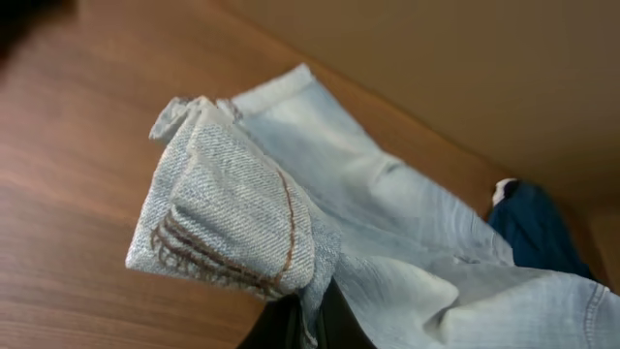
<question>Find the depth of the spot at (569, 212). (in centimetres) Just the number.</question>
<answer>80.2</answer>
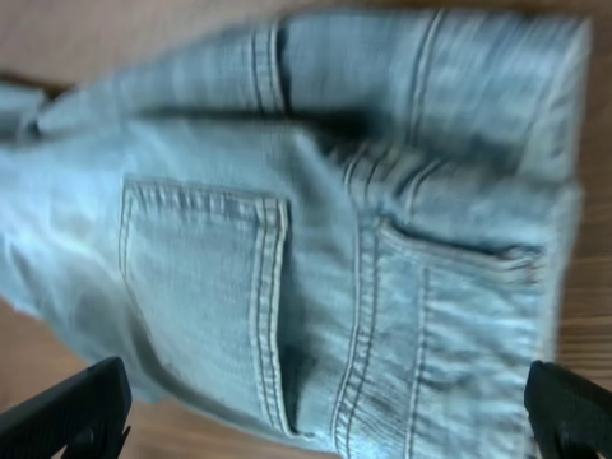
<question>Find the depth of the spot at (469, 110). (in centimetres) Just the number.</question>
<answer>13.0</answer>
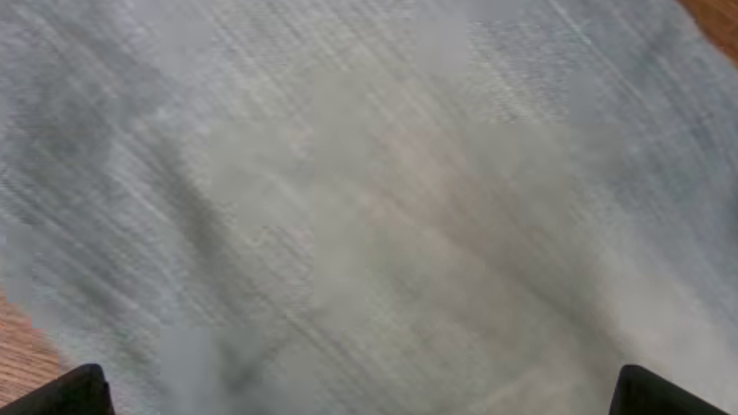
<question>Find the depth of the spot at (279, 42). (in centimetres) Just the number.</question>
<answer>17.8</answer>
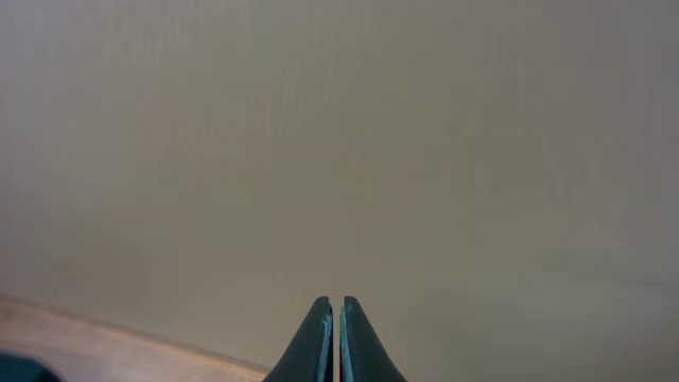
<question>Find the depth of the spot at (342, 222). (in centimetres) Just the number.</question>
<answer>32.5</answer>
